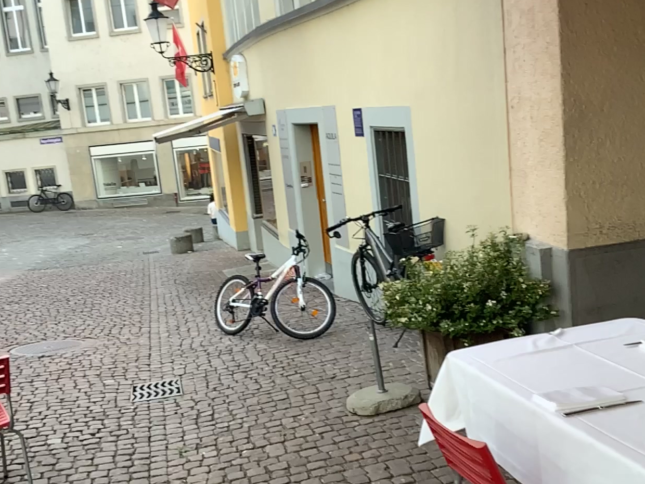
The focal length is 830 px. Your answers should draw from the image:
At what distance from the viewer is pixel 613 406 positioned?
2160mm

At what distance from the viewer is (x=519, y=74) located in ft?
15.6

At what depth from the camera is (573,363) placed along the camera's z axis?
2590mm

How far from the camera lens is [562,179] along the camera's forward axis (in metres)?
4.59

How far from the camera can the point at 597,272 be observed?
15.4 ft

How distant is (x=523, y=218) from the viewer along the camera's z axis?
16.1ft

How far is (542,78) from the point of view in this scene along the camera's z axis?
4.57 m

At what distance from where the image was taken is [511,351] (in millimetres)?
2831

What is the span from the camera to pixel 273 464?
427cm
